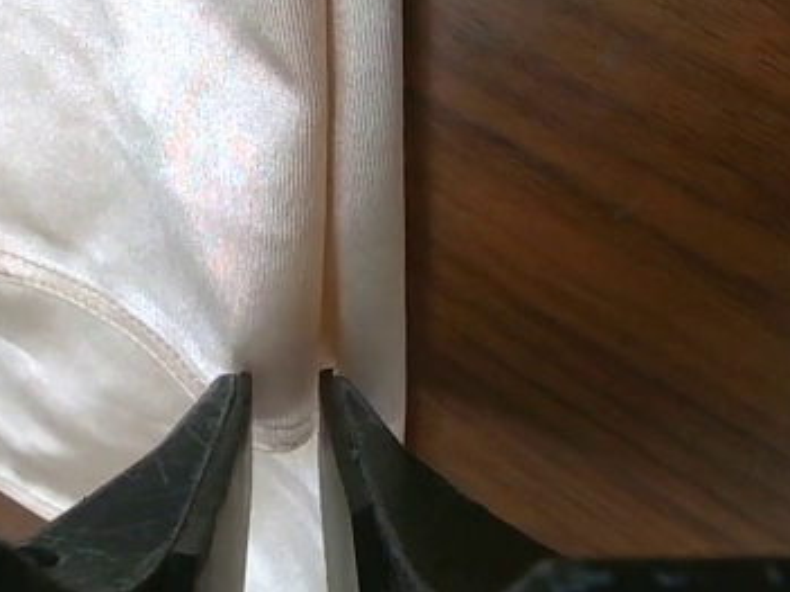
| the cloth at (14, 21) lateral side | left |
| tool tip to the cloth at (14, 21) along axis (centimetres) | 5.2 |
